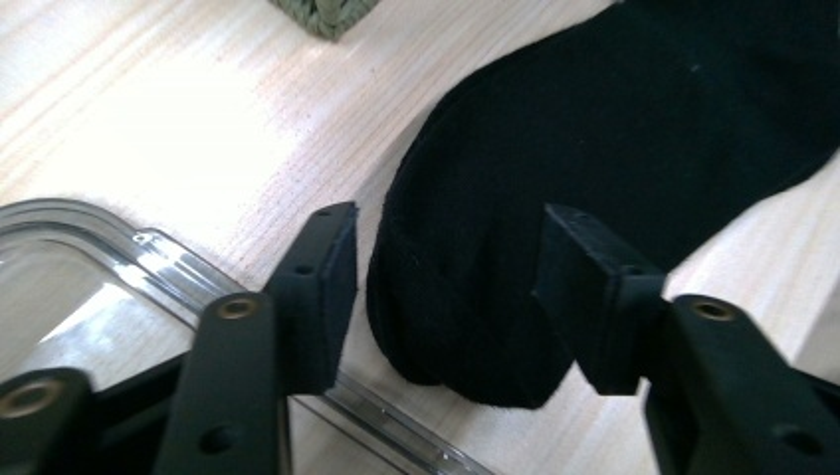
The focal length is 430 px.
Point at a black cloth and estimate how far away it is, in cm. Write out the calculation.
Pixel: (656, 115)
Edge pixels: (507, 58), (680, 260)
Span in pixels = sqrt((680 - 507)^2 + (260 - 58)^2) = 266 px
True span ≈ 8.7 cm
Distance from the camera = focal length * true span / span in pixels = 430 * 8.7 / 266 = 14.1 cm
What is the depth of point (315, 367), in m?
0.08
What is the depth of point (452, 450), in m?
0.12
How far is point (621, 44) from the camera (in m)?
0.15
